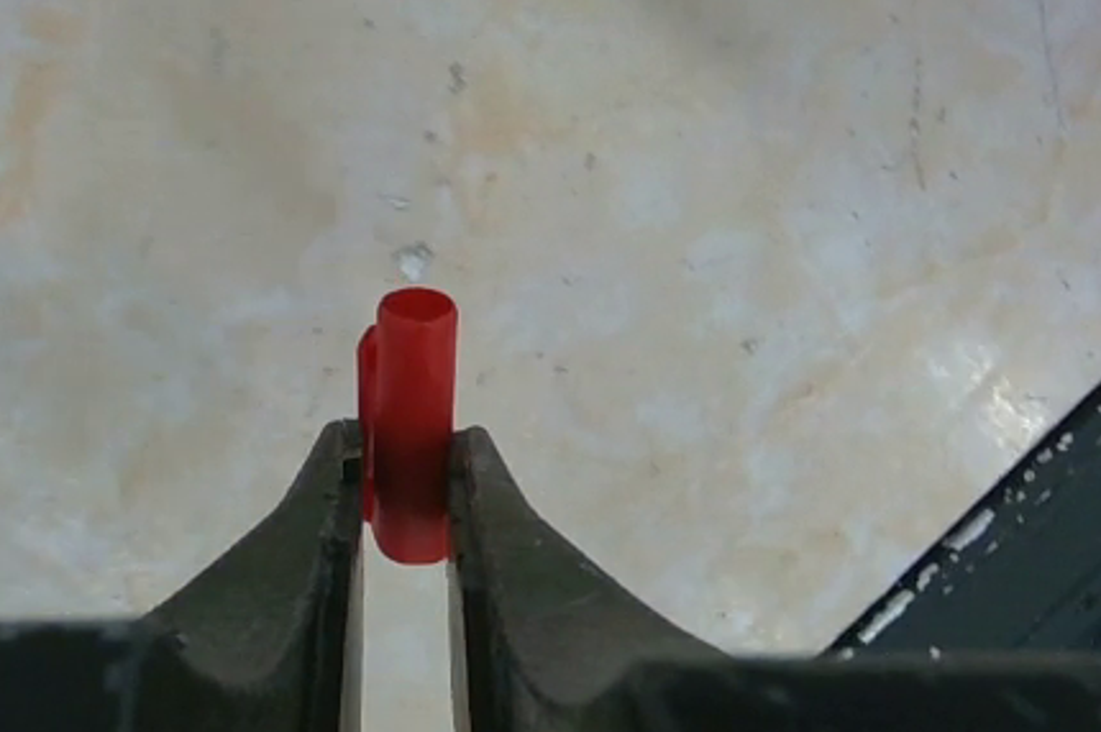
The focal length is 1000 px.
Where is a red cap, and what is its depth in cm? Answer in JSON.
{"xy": [408, 351], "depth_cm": 13.1}
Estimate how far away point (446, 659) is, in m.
0.262
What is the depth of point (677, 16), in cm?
23.2
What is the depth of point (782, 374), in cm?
25.8
